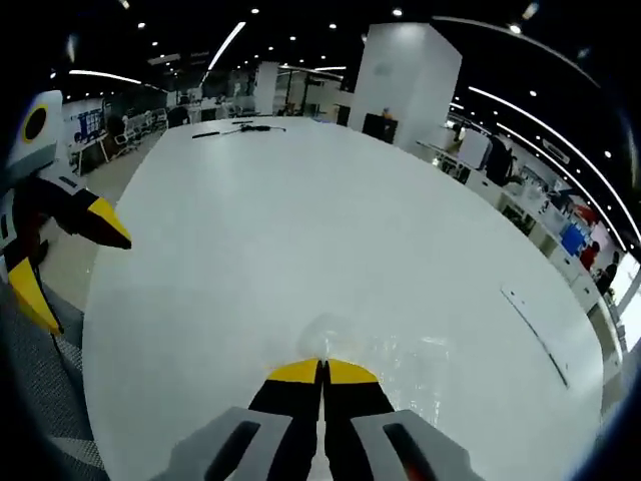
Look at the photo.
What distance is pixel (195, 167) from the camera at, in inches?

Roughly 16.3 inches.

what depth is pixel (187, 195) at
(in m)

Roughly 0.314 meters.

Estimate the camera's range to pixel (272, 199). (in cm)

Roughly 34.2 centimeters.

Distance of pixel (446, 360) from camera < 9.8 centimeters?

No.

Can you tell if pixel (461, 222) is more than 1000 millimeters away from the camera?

No.

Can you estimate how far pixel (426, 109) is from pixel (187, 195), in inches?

Roughly 100.7 inches.

